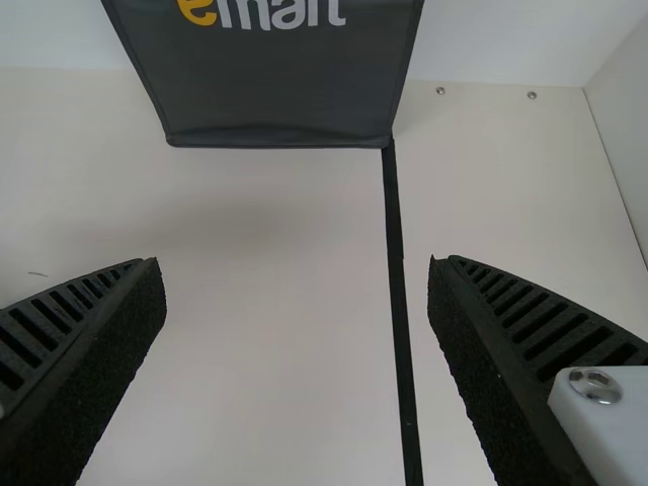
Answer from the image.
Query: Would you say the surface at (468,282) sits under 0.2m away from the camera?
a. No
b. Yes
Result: b. Yes
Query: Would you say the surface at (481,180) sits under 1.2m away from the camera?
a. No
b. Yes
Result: b. Yes
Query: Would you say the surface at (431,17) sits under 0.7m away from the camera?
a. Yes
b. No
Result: a. Yes
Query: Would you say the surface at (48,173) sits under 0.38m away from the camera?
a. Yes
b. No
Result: b. No
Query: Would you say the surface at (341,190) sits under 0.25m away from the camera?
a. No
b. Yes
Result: a. No
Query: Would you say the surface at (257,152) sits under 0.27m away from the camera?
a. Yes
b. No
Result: b. No
